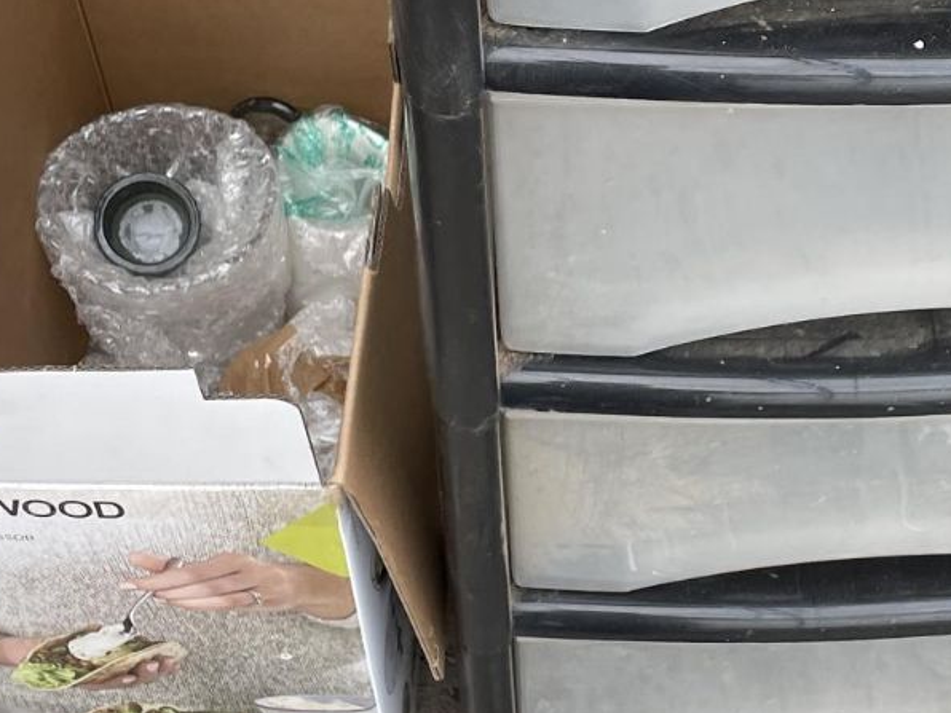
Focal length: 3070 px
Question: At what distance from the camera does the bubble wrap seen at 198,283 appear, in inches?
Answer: Approximately 49.6 inches.

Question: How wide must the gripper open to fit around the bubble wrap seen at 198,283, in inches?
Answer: Approximately 4.6 inches.

